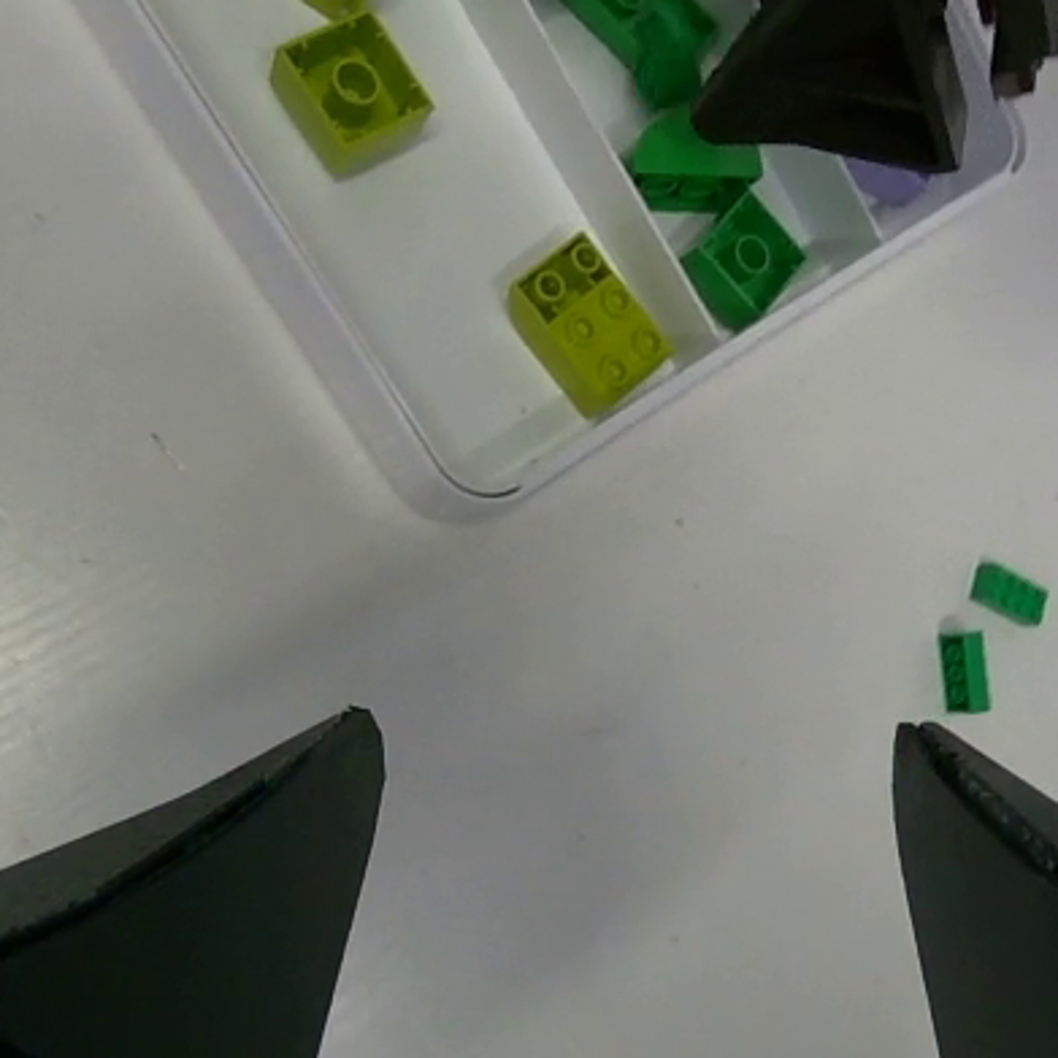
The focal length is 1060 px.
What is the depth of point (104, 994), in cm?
8.0
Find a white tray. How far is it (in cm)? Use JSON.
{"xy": [388, 266], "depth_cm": 32.2}
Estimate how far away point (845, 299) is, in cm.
40.7
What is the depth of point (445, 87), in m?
0.333
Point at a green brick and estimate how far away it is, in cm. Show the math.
Location: (350, 93)
Opposite edges: (296, 125), (400, 57)
Apparent size = √((400 − 296)² + (125 − 57)²) = 124 px
Real size ≈ 3.6 cm
Depth = focal length × real size ÷ apparent size = 1060 × 3.6 ÷ 124 = 30.8 cm
